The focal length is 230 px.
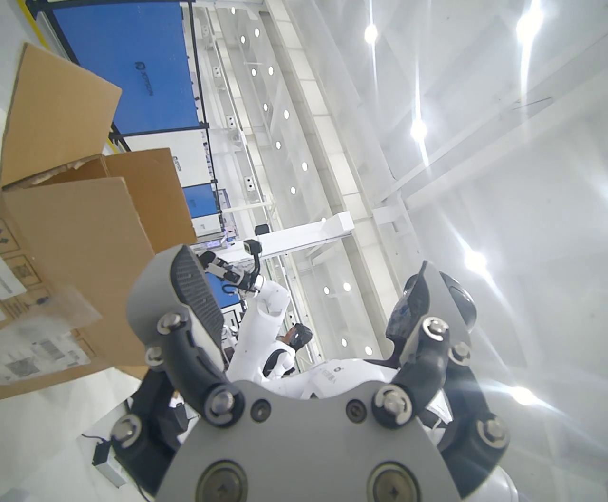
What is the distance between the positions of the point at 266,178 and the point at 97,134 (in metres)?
6.969

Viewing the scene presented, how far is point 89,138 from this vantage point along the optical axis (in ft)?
1.079

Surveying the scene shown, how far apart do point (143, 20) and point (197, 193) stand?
2.750 m

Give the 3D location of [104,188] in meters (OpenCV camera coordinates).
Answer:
(-0.173, -0.052, 0.181)

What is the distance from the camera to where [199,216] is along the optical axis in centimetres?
483.4

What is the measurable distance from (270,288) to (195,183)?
3971 millimetres

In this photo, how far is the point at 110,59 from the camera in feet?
5.937

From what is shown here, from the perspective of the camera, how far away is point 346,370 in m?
0.489

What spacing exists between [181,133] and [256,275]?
10.163ft

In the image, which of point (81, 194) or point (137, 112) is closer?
point (81, 194)

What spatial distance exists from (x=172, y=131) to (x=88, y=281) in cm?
333.8

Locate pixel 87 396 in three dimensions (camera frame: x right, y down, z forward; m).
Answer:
(-0.453, 0.295, 0.420)

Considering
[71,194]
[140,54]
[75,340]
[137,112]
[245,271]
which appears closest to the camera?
[71,194]

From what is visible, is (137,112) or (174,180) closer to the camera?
(174,180)

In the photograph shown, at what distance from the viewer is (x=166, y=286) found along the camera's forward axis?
84 millimetres

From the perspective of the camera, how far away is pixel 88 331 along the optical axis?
24.9 cm

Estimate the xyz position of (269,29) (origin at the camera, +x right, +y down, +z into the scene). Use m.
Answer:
(-1.171, -6.124, 5.939)

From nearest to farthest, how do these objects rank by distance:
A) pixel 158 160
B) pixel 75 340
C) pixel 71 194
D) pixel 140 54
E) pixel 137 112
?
pixel 71 194
pixel 75 340
pixel 158 160
pixel 140 54
pixel 137 112

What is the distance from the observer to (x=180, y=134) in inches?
111.87

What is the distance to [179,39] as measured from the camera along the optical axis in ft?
6.043

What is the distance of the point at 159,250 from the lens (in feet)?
1.628

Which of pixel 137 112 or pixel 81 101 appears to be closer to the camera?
pixel 81 101

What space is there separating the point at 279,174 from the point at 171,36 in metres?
5.174
